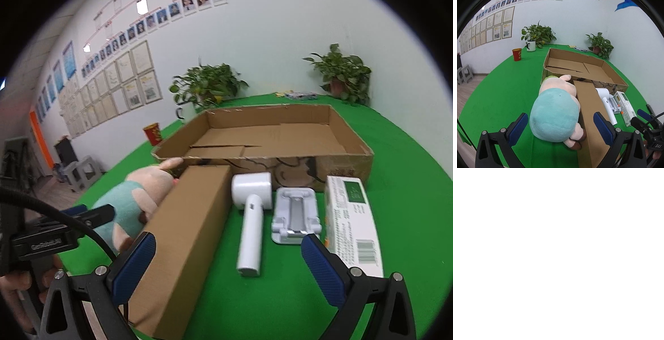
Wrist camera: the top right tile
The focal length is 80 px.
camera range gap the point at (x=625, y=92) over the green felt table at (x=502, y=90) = 13.8 cm
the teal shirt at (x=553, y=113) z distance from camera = 12.6 cm
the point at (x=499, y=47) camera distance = 110.7 cm
